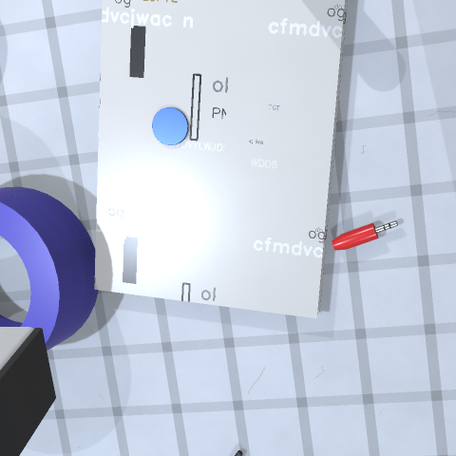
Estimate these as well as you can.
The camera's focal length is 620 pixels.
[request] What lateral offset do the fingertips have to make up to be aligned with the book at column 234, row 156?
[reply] 0.045 m left, more or less.
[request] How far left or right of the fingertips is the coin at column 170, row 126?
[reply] Close to 0.084 m left.
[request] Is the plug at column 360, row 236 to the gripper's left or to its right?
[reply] Easy: right.
